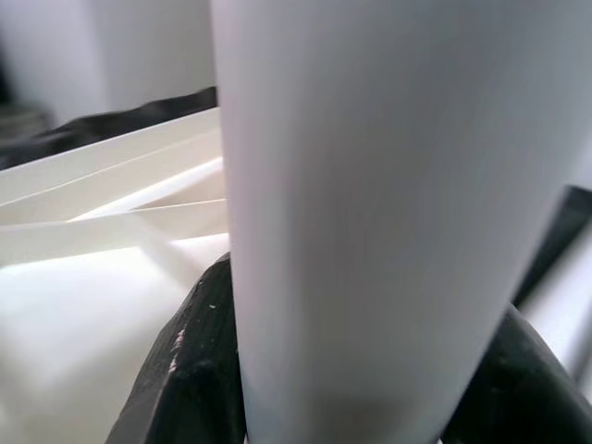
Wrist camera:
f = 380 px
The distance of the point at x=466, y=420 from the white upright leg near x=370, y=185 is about 44 millimeters.
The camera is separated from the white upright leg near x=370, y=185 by 48 millimeters.
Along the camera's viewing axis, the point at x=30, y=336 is 194 millimeters out.
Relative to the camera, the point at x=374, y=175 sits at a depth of 47 millimeters.
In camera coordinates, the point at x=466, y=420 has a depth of 61 millimeters.
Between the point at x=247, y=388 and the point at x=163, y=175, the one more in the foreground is the point at x=247, y=388.
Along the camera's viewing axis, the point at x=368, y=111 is 44 millimeters out.
